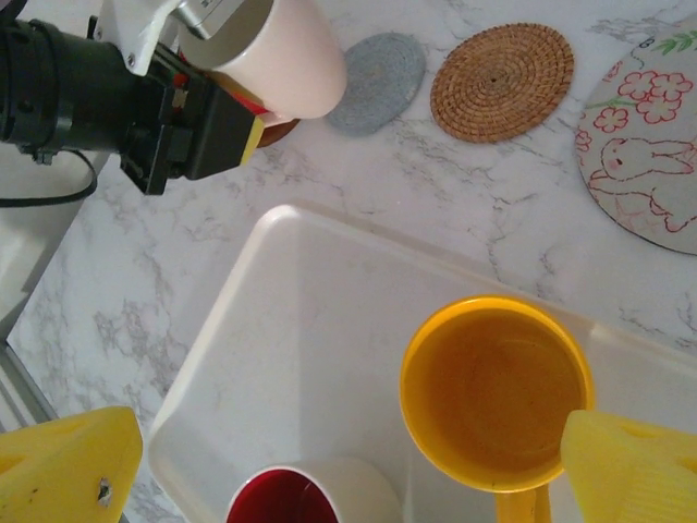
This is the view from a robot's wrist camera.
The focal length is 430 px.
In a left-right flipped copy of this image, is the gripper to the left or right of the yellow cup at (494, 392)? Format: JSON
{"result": "right"}
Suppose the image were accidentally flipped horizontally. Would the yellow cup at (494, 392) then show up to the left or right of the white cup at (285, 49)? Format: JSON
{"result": "left"}
